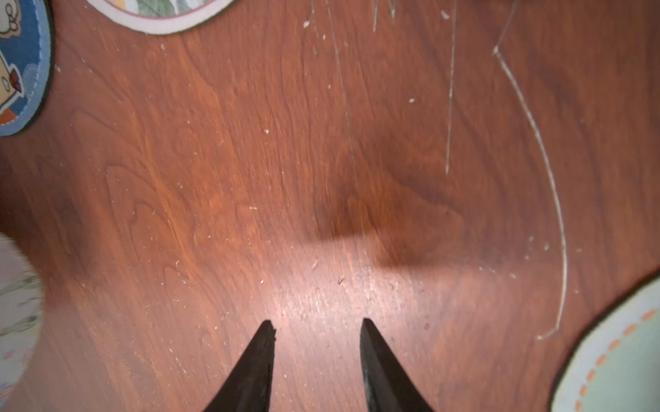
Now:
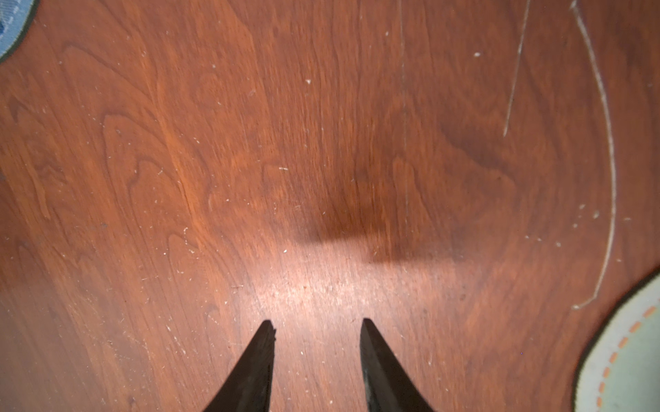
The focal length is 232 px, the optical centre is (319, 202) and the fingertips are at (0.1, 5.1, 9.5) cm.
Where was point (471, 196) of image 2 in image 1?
[423, 230]
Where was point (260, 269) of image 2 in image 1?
[241, 298]
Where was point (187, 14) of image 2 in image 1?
[164, 80]
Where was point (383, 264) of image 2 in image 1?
[349, 294]
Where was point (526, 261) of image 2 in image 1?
[483, 292]
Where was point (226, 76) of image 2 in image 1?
[199, 130]
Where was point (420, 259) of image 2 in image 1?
[382, 289]
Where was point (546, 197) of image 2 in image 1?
[494, 230]
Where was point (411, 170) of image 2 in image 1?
[365, 207]
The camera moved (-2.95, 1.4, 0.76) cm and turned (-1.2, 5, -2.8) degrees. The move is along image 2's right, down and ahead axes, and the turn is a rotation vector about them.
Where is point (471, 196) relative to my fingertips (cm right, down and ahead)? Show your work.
In image 1: (423, 230)
Lens distortion: small
With the camera's turn undone = (423, 230) rotated by (1.2, -5, 2.8) degrees = (398, 229)
Disparity in x = 398 - 471 = -73 px
Pixels from centre = 398 - 319 = 79 px
Depth = (focal length · move right - pixels from centre · move ahead) / disparity = (232 · (-2.95) - 79 · 0.76) / (-73) = (-684.4 - 60.04) / (-73) = -744.44 / (-73) = 10.2 cm
Right of the camera = (x - centre x) · depth / focal length = (471 - 319) · 10.2 / 232 = 6.7 cm
Down from the camera = (y - centre y) · depth / focal length = (196 - 202) · 10.2 / 232 = -0.3 cm
Offset = (right, down, depth) - fingertips = (6.7, -0.3, 10.2) - (0.1, 5.1, 9.5) = (6.6, -5.4, 0.7) cm
Is that point where the fingertips would close? no
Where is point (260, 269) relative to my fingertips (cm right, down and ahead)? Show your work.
In image 1: (241, 298)
Lens distortion: small
With the camera's turn undone = (241, 298) rotated by (1.2, -5, 2.8) degrees = (214, 291)
Disparity in x = 214 - 260 = -46 px
Pixels from centre = 214 - 319 = -105 px
Depth = (focal length · move right - pixels from centre · move ahead) / disparity = (232 · (-2.95) - (-105) · 0.76) / (-46) = (-684.4 - (-79.8)) / (-46) = -604.6 / (-46) = 13.1 cm
Right of the camera ≈ -3.4 cm
Down from the camera ≈ 3.5 cm
Offset = (right, down, depth) - fingertips = (-3.4, 3.5, 13.1) - (0.1, 5.1, 9.5) = (-3.5, -1.6, 3.6) cm
Is that point where the fingertips would close? no
